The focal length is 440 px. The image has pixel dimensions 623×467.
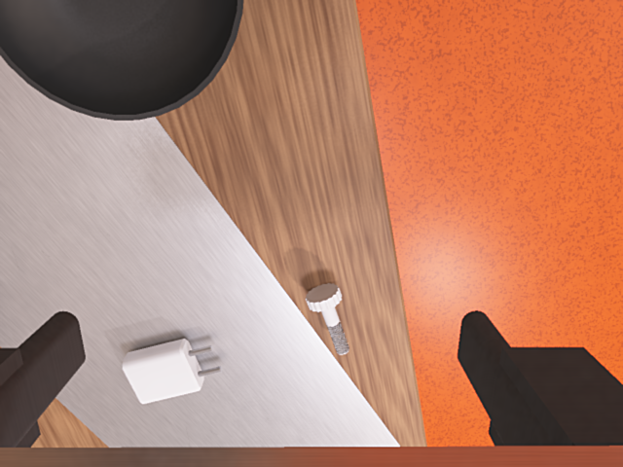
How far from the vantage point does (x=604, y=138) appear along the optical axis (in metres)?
1.105

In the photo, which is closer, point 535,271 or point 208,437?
point 208,437

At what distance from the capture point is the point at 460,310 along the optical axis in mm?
1283

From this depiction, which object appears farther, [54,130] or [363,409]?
[363,409]

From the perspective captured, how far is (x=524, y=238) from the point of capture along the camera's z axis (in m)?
1.202

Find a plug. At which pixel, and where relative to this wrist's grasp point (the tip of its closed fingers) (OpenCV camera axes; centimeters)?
(165, 371), offset (-9.3, 7.1, 19.6)

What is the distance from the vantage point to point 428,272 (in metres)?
1.237

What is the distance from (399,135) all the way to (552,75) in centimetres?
38.5

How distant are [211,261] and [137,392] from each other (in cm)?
11.5

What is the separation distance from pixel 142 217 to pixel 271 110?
0.362 ft

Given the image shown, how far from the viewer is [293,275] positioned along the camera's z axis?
306 millimetres

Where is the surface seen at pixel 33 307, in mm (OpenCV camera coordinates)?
(-199, 53, 312)

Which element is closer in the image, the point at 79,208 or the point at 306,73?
the point at 306,73

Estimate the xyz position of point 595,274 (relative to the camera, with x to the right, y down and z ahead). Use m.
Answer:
(0.810, 0.118, 1.246)

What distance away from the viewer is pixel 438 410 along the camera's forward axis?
55.82 inches

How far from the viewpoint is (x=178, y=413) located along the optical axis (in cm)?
34.8

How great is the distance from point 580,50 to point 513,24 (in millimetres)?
177

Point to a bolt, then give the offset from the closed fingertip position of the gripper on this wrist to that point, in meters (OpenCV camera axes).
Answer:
(326, 304), offset (0.021, 0.019, 0.172)

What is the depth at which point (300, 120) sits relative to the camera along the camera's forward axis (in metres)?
0.268
